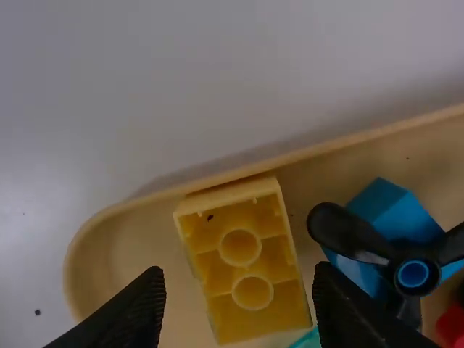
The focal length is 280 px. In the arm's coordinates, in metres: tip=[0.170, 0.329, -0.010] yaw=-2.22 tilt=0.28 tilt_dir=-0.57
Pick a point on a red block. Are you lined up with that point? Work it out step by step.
Red block: at (452, 325)
Going straight down, the gripper lands at: (239, 279)
Offset right in the picture ≈ 0.081 m
Offset up in the picture ≈ -0.026 m
Picture right, in the arm's axes = (cos(yaw), sin(yaw)) = (cos(-2.22), sin(-2.22)) = (-0.605, -0.797)
Picture up, in the arm's axes = (-sin(yaw), cos(yaw)) = (0.797, -0.605)
Move = offset right × picture right + offset up × picture up = 0.081 × (-0.605, -0.797) + (-0.026) × (0.797, -0.605) = (-0.070, -0.049) m
Goal = tip + move = (0.170, 0.329) + (-0.070, -0.049) = (0.100, 0.280) m
Length of the move = √((-0.070)² + (-0.049)²) = 0.085 m
Lined up (within 0.02 m)? 0.085 ≥ 0.02, so no
